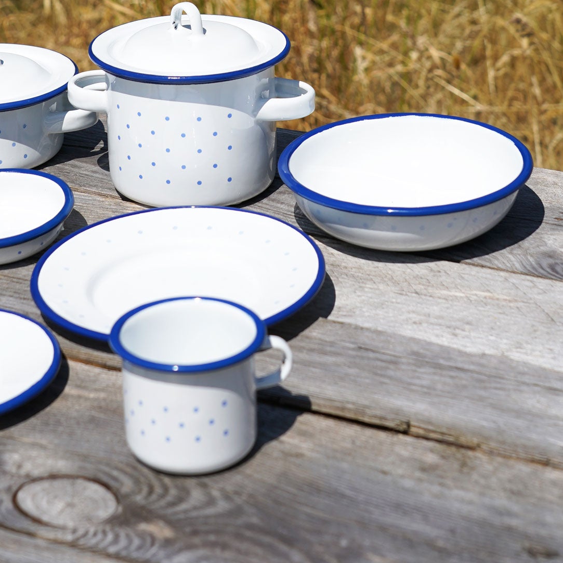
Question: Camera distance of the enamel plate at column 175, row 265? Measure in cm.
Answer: Around 62.4 cm.

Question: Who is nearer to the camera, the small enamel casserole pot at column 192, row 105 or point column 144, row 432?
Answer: Point column 144, row 432, it seems.

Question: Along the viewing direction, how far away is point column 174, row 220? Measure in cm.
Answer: That's 64.4 cm.

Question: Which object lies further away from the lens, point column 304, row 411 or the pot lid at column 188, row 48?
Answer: The pot lid at column 188, row 48, I'd say.

